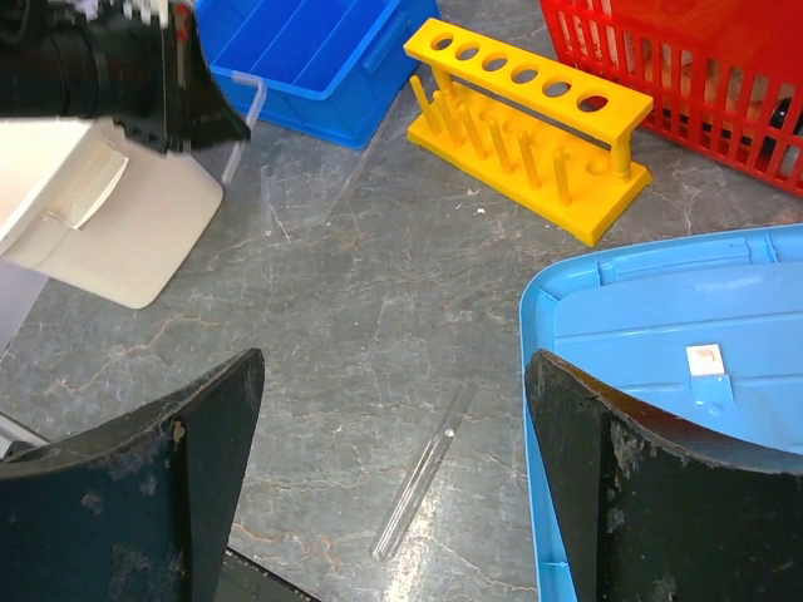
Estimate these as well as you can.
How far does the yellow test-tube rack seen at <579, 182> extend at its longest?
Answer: approx. 21.9 cm
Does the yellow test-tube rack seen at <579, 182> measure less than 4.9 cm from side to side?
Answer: no
